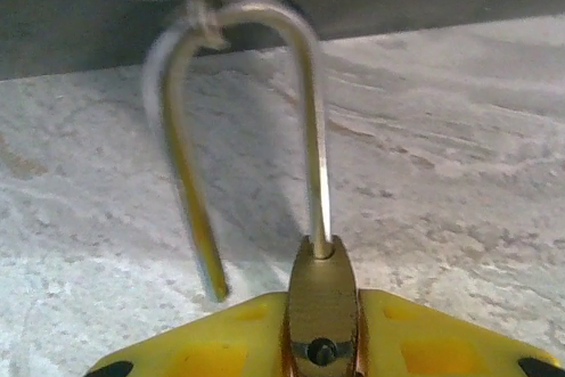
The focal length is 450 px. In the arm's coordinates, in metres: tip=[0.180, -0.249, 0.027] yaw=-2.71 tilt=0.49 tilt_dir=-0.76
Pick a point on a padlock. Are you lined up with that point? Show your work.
Padlock: pixel (321, 291)
Where the gripper would land: (316, 313)
Gap right in the image ≈ 0.002 m
Gap up in the image ≈ 0.008 m
Image right, in the arm's axes = (cos(yaw), sin(yaw)) = (cos(-2.71), sin(-2.71)) = (-0.908, -0.418)
Image up, in the arm's axes = (-sin(yaw), cos(yaw)) = (0.418, -0.908)
Move = gap right · image right + gap up · image up = 0.002 · (-0.908, -0.418) + 0.008 · (0.418, -0.908) = (0.002, -0.008) m
Target = tip + move = (0.180, -0.249) + (0.002, -0.008) = (0.182, -0.257) m
Length of the move = √(0.002² + (-0.008)²) = 0.008 m
Lined up (within 0.02 m)? 0.008 < 0.02, so yes
